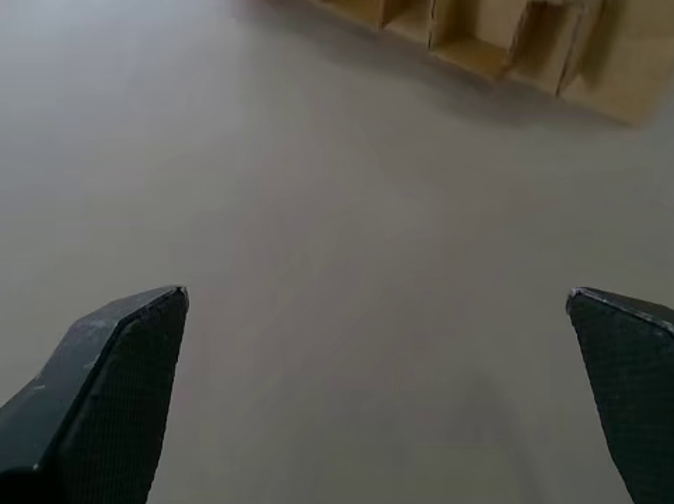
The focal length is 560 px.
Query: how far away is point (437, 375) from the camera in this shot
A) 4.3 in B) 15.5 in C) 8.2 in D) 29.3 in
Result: A
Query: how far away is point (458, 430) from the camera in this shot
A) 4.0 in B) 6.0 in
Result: A
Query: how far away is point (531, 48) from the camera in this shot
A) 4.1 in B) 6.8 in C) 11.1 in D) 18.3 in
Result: B
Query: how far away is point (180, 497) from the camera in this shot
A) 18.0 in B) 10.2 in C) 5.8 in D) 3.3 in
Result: D
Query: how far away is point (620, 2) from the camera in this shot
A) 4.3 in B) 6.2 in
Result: B
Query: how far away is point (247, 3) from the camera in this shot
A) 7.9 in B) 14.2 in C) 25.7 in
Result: A
